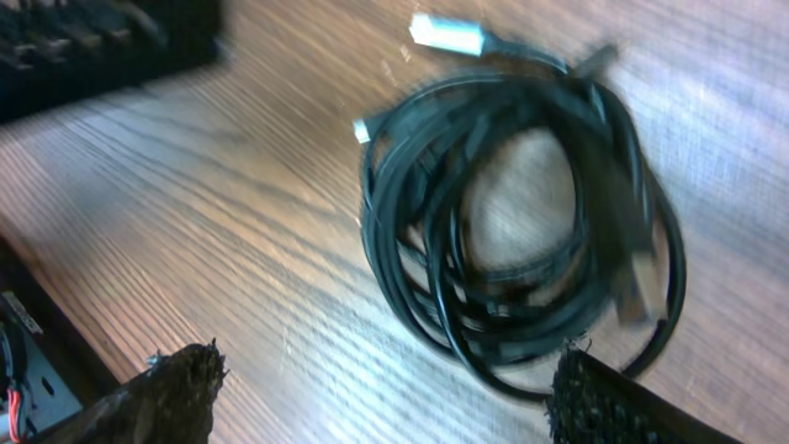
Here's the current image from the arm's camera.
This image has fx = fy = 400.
The left/right gap between the gripper fingers and the coil located at (x=518, y=234) measures 5.2 centimeters right.
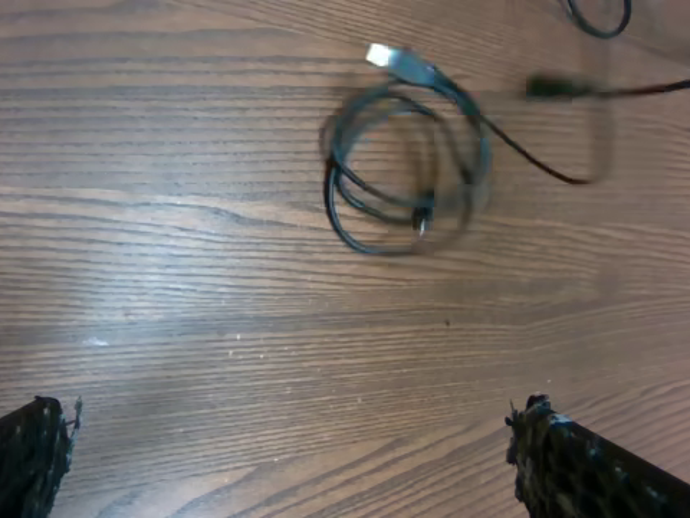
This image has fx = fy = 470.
The left/right gap between the gripper fingers and the small coil located at (x=334, y=187) measures 2.5 centimeters right.
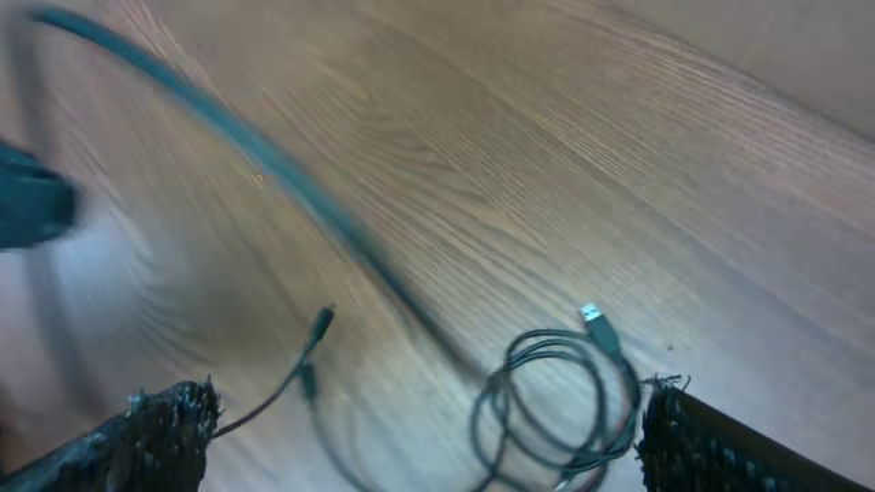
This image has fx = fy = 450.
The left/right gap between the gripper fingers and the coil located at (x=626, y=402) measures 13.9 centimeters right.
